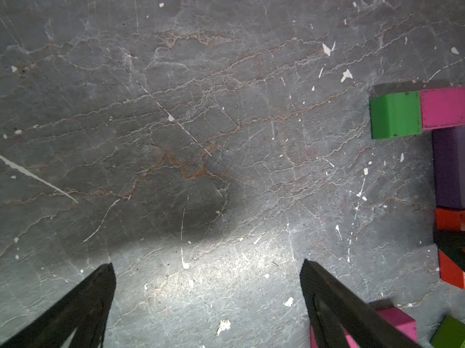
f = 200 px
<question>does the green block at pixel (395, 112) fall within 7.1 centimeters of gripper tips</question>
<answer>No.</answer>
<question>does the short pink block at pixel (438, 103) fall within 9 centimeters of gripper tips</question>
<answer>No.</answer>
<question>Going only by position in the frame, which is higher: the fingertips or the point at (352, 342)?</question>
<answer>The fingertips.</answer>
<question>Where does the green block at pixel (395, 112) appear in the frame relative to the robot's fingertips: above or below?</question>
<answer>Above.</answer>
